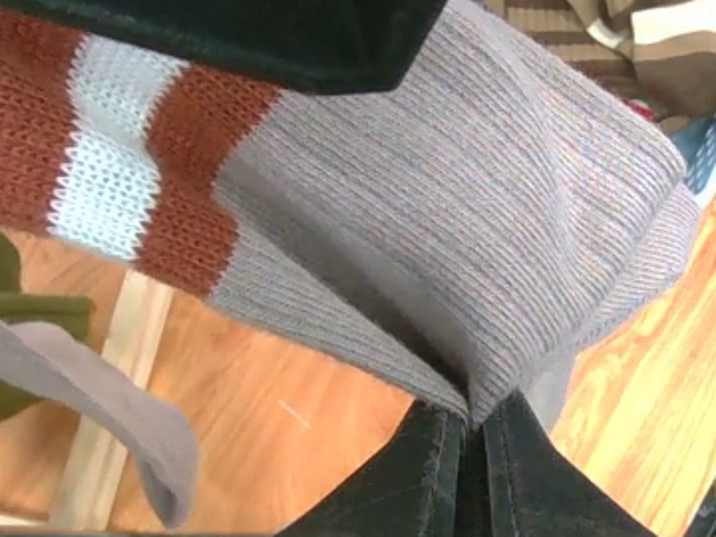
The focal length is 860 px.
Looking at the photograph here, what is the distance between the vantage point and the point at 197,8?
0.07 m

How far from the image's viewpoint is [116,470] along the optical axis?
467 mm

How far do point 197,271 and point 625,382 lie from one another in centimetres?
40.5

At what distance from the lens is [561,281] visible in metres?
0.12

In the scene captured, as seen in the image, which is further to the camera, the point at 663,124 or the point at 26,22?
the point at 663,124

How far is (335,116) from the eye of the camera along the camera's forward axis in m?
0.10

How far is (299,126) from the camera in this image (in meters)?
0.10

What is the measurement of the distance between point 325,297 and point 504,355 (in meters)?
0.03

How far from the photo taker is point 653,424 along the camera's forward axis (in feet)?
1.50

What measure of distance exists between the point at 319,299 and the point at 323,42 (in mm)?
40

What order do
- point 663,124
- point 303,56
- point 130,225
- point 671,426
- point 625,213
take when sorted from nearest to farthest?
point 303,56, point 130,225, point 625,213, point 671,426, point 663,124

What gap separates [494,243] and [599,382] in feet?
1.26

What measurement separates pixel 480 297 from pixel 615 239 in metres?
0.03

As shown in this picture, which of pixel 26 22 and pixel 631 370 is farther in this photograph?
pixel 631 370

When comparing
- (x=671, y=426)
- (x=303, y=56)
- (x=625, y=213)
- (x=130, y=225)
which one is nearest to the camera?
(x=303, y=56)

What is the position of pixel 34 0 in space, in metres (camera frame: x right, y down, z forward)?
(-0.024, -0.020, 0.069)

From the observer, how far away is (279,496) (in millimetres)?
459

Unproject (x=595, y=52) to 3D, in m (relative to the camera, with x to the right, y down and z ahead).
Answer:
(0.137, -0.124, 0.481)

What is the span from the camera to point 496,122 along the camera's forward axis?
107 mm

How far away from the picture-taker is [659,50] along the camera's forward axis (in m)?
0.46

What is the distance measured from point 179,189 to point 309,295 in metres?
0.02

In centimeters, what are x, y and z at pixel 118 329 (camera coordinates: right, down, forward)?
(-12.5, 3.2, 47.7)

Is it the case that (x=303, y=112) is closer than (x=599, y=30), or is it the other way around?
(x=303, y=112)
